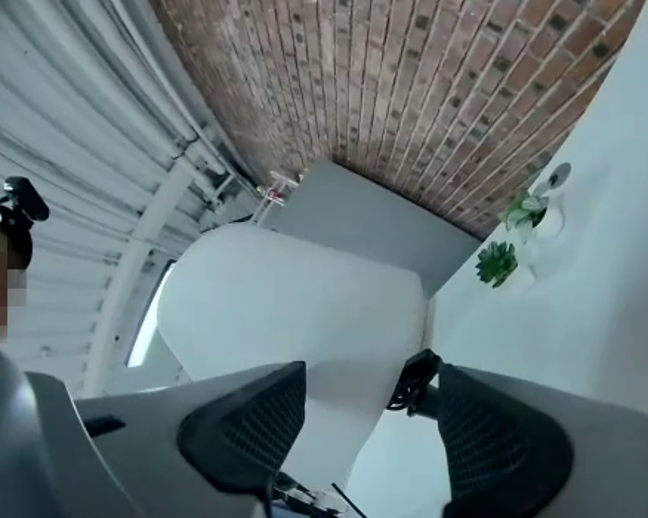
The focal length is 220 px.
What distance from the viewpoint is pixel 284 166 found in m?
1.868

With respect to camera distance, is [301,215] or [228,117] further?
[228,117]

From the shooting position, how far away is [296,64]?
77.2 cm

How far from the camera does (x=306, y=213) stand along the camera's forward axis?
1180 mm

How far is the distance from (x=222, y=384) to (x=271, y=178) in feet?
8.258

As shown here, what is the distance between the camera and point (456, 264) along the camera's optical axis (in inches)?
41.52

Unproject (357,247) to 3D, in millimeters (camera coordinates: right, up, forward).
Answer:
(168, 57, 1121)

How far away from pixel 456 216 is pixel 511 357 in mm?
1113

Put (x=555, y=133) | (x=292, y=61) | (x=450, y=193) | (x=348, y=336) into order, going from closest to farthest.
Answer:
(x=348, y=336)
(x=555, y=133)
(x=292, y=61)
(x=450, y=193)

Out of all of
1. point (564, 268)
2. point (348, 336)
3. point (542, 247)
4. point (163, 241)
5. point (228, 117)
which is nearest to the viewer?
point (348, 336)

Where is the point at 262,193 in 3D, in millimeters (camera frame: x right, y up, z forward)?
(-364, 381, 1280)

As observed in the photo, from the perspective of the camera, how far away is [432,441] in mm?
279

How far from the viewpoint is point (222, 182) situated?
2.257 meters

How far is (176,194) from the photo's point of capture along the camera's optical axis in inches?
78.88

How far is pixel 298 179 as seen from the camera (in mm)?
1948

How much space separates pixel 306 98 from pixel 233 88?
1.922 ft

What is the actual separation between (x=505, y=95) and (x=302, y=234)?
102.3cm

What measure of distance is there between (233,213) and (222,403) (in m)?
2.985

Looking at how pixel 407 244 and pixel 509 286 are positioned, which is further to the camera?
pixel 407 244

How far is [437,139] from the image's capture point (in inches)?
29.47

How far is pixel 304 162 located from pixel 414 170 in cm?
89.0

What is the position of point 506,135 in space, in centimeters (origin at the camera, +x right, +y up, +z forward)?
(59.1, 42.2, 53.0)

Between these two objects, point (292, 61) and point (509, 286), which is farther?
point (292, 61)
